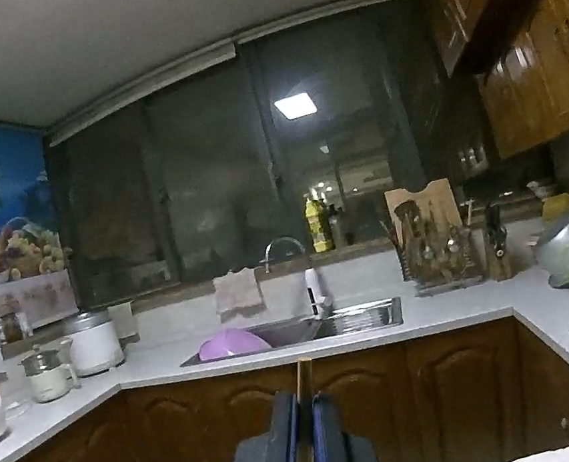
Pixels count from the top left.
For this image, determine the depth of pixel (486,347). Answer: Maybe 1106 millimeters.
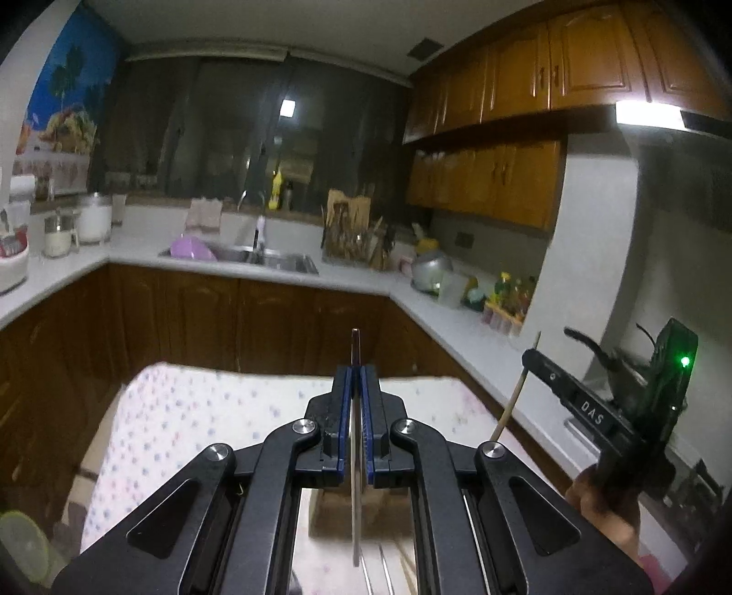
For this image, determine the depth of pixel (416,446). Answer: Maybe 69 millimeters.
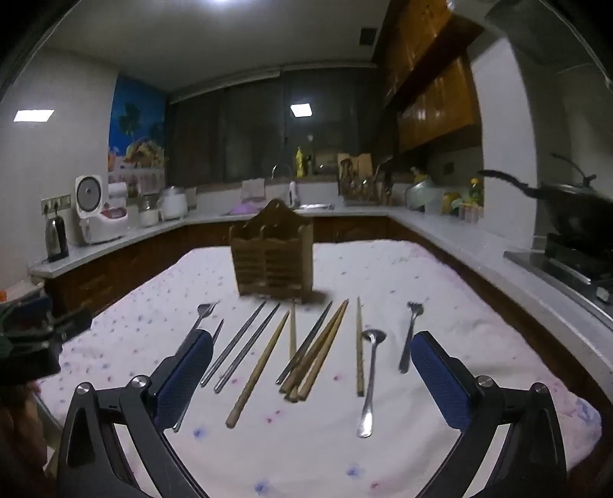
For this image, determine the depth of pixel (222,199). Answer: Maybe 2054 millimeters.
